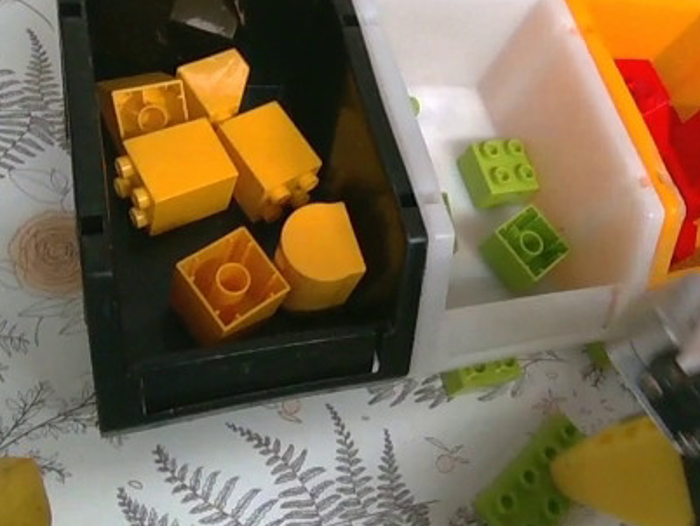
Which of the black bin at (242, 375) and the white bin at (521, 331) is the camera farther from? white bin
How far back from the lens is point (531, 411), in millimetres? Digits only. 326
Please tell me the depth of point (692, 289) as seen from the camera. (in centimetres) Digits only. 20.3
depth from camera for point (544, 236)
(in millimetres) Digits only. 344
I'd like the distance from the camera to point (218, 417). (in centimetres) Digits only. 28.1
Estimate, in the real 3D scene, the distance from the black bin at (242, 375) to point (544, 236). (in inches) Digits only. 6.9
